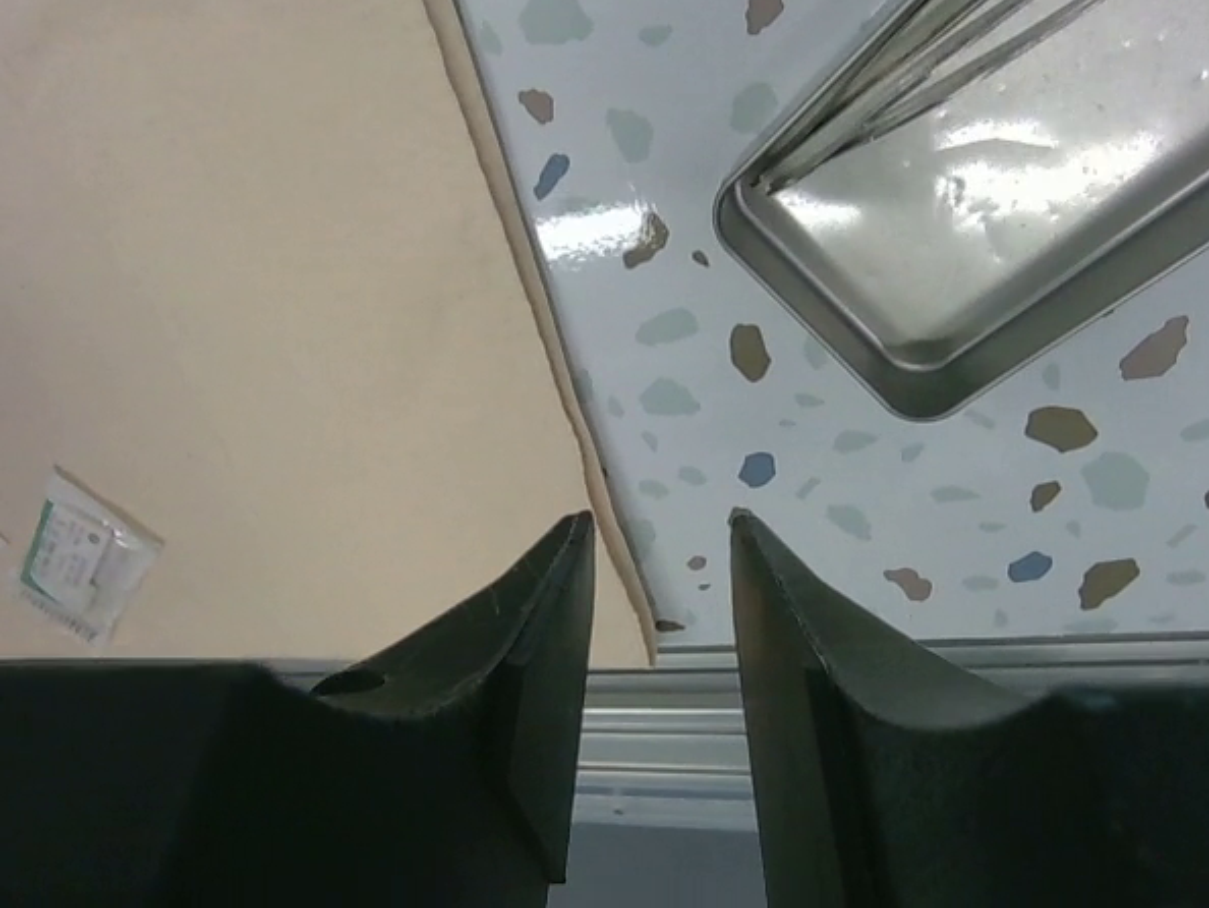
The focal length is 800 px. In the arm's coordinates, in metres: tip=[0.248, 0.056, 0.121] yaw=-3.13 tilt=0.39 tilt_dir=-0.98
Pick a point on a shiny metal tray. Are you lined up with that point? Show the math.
Shiny metal tray: pixel (1102, 123)
Spot straight below the gripper: (745, 300)
Error right in the image ≈ 0.086 m
Error up in the image ≈ 0.057 m
Image right, in the arm's axes = (cos(yaw), sin(yaw)) = (cos(-3.13), sin(-3.13)) = (-1.000, -0.012)
Image up, in the arm's axes = (-sin(yaw), cos(yaw)) = (0.012, -1.000)
Move = error right * image right + error up * image up = 0.086 * (-1.000, -0.012) + 0.057 * (0.012, -1.000) = (-0.085, -0.058) m
New position = tip + move = (0.248, 0.056) + (-0.085, -0.058) = (0.163, -0.002) m
Length of the move = sqrt((-0.085)^2 + (-0.058)^2) = 0.103 m
Lined up (within 0.02 m)? 0.103 >= 0.02, so no
